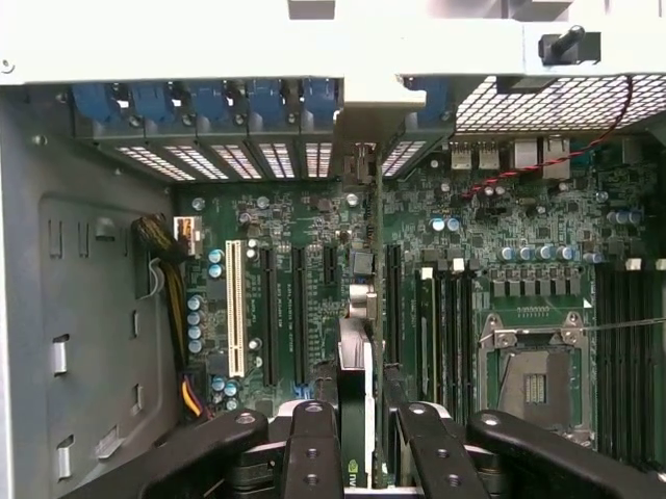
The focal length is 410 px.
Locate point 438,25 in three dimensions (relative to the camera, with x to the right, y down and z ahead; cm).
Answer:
(3.2, -6.8, 12.1)

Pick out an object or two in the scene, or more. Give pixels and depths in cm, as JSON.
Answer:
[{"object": "CPU socket", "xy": [536, 378], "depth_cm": 27.4}, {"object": "gpu", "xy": [355, 365], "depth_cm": 13.4}]

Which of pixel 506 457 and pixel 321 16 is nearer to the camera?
pixel 506 457

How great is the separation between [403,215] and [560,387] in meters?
0.16

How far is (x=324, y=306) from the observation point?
0.27 metres

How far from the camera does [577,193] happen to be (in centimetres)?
27.5

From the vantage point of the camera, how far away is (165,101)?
14.8cm

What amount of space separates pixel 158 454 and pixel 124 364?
0.13m

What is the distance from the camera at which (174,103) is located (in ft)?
0.51

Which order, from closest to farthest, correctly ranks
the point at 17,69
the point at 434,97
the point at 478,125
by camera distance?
the point at 17,69 → the point at 434,97 → the point at 478,125

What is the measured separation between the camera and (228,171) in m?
0.23

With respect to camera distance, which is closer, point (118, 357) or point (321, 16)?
point (118, 357)

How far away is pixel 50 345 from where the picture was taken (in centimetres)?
14.2

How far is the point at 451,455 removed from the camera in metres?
0.08

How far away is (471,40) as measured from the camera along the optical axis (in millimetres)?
122

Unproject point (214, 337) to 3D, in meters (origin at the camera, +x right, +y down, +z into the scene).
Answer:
(-0.076, 0.054, 0.266)

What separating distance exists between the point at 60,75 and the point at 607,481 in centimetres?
16.7

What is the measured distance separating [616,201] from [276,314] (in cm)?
24.3
